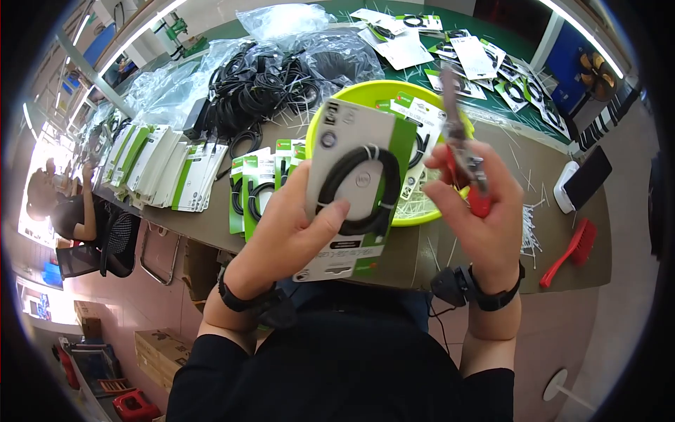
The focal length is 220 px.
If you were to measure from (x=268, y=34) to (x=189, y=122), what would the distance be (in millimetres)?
429

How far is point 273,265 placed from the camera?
0.535 ft

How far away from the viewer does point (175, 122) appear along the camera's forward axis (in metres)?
0.445

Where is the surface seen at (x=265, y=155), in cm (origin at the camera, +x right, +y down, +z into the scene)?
(-14.7, -10.7, 42.8)

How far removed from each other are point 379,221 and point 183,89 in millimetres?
789

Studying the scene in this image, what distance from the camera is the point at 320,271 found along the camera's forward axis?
0.221 metres

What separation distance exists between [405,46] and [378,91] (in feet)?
1.072

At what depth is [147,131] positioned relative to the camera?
0.378 metres

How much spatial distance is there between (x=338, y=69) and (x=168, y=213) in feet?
1.916

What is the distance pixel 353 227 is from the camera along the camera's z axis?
0.632 ft

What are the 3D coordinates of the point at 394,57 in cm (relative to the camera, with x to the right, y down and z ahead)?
(16.5, -42.4, 49.1)

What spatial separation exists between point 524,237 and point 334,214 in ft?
1.395

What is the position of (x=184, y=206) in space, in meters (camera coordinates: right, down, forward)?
(-0.375, 0.000, 0.438)

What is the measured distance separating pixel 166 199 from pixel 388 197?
53.9 cm

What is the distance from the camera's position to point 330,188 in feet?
0.569

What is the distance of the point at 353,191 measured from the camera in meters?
0.192

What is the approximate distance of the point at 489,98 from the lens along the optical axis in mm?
446

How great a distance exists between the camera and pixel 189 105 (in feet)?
1.815
